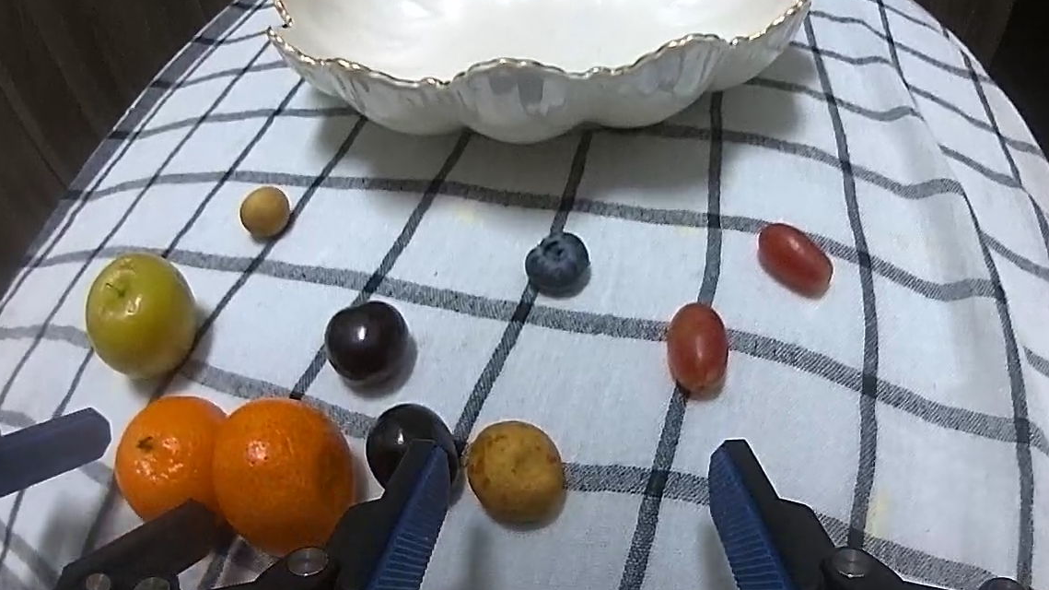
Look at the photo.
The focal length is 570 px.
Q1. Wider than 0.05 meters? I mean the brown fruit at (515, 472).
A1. no

